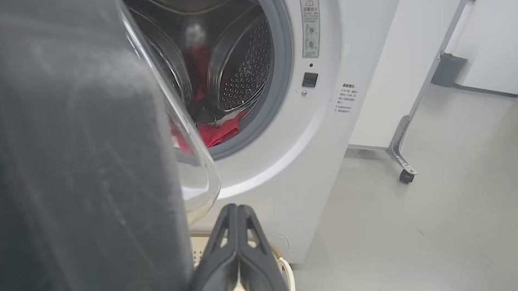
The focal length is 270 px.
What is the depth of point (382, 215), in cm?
83.1
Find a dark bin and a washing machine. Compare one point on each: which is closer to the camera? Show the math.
Dark bin: pixel (451, 63), depth ≈ 218.9 cm
Washing machine: pixel (280, 66), depth ≈ 35.2 cm
Depths: 35.2 < 218.9
Answer: washing machine
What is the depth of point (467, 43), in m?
2.121
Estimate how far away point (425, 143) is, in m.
1.309
